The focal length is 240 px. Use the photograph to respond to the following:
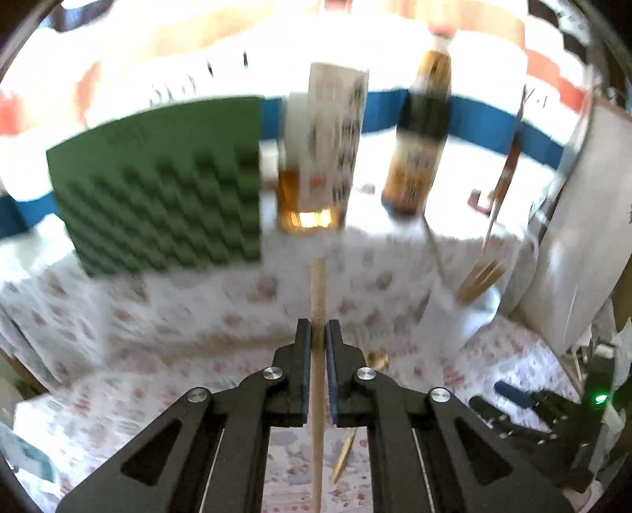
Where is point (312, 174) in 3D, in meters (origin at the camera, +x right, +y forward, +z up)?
(-0.002, 0.187, 0.072)

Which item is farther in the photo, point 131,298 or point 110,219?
point 131,298

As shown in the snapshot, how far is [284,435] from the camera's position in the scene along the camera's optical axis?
20.3 cm

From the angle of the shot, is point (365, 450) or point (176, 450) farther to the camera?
point (365, 450)

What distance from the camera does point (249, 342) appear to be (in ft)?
0.92

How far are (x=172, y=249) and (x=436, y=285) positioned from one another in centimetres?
31.8

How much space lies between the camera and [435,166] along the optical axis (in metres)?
0.23

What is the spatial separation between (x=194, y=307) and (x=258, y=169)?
0.503 ft

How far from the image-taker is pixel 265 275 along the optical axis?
0.22 m

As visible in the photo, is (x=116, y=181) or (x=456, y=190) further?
(x=456, y=190)

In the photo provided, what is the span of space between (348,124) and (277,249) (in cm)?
12.2

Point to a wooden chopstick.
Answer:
[318,292]

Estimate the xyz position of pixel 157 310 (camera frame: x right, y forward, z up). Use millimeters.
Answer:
(-159, 207, -48)

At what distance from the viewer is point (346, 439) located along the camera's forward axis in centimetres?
20.4

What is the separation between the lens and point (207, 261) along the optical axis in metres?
0.17

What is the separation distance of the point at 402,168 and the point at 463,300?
16.5 centimetres

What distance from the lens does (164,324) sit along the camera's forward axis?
0.723 feet

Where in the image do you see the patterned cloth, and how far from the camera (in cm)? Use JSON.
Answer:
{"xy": [157, 355], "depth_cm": 25.1}

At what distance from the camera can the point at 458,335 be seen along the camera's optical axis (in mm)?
253
